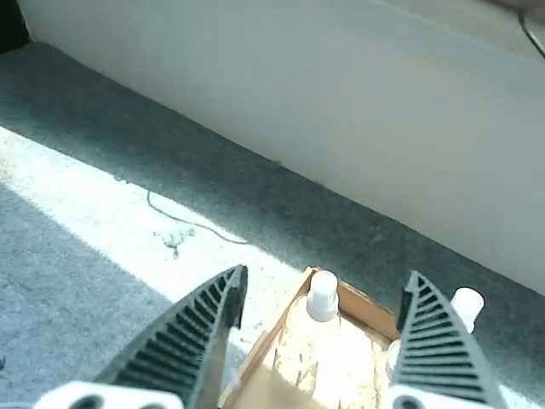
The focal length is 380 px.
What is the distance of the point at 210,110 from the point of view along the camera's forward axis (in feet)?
1.67

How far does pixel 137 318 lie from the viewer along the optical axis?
361 mm

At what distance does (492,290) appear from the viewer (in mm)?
425

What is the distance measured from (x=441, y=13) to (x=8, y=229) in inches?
17.70

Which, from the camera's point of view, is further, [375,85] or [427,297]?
[375,85]

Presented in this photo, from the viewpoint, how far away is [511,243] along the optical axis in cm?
40.5

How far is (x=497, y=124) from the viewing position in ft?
1.09

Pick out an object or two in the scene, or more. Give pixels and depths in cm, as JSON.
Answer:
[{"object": "pale wall", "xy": [341, 102], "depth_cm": 39.8}, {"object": "white cap", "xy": [323, 294], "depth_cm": 24.7}]

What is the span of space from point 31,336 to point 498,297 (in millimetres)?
465

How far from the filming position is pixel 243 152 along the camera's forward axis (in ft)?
1.69

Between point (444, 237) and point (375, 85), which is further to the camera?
point (444, 237)

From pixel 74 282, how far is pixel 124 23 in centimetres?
32.3

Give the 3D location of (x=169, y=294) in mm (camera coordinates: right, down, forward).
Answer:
(-111, 88, 380)

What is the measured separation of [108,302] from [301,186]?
0.25m

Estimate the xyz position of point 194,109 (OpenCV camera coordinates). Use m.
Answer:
(-0.120, -0.131, 0.527)

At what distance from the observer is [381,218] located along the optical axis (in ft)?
1.54

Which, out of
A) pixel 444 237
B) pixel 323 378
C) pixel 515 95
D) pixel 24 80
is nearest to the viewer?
pixel 515 95

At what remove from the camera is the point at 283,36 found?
380 millimetres
